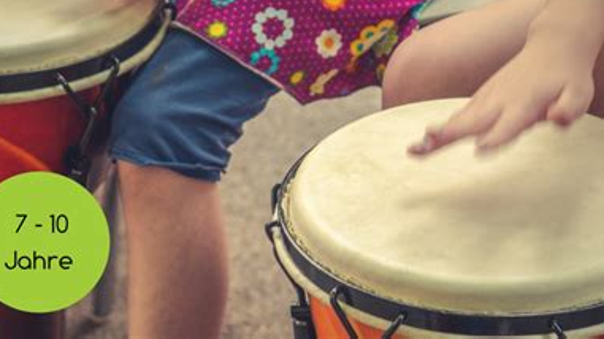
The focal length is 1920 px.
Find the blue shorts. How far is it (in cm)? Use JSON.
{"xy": [186, 108], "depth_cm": 166.2}
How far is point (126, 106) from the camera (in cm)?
165.5
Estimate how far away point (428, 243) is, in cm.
137.8
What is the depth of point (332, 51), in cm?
173.5
